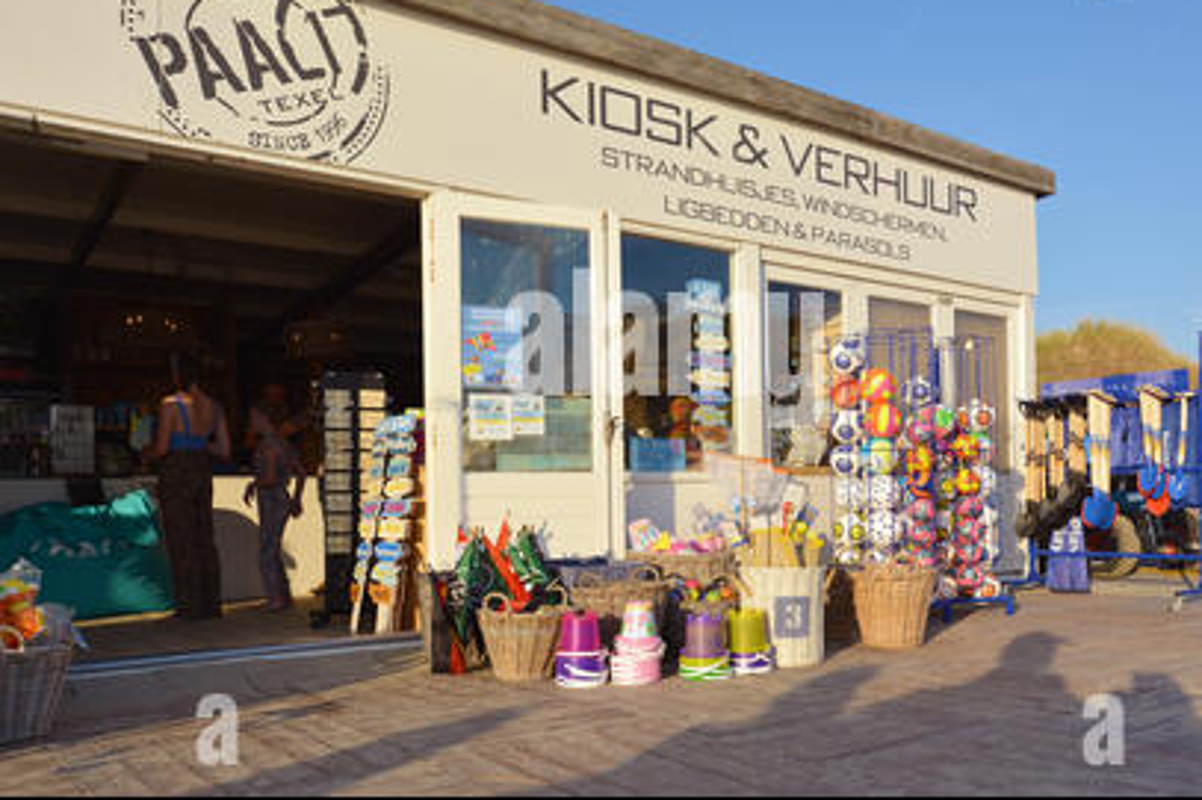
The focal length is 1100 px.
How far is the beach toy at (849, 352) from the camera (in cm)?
735.5
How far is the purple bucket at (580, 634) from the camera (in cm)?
527.7
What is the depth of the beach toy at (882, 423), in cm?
709.6
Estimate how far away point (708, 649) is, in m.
5.438
